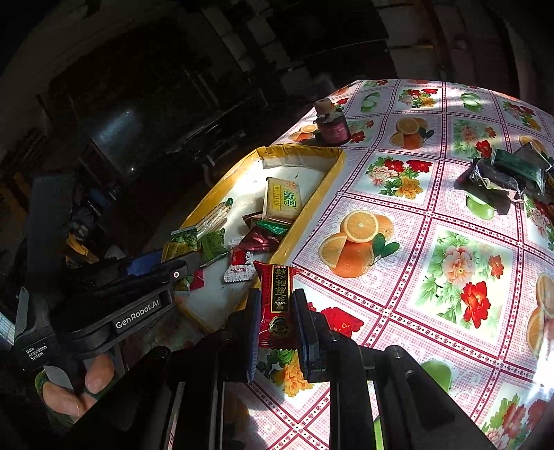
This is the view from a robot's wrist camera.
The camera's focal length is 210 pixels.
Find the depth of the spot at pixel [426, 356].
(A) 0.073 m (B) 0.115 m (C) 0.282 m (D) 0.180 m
B

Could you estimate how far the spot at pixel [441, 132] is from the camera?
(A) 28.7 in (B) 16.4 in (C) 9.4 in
C

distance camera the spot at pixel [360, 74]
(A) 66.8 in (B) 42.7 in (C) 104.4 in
A

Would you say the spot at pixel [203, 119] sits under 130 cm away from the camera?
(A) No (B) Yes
A

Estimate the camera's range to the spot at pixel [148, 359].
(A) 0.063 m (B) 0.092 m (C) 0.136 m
A

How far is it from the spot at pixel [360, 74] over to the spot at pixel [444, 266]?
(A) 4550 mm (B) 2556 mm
B

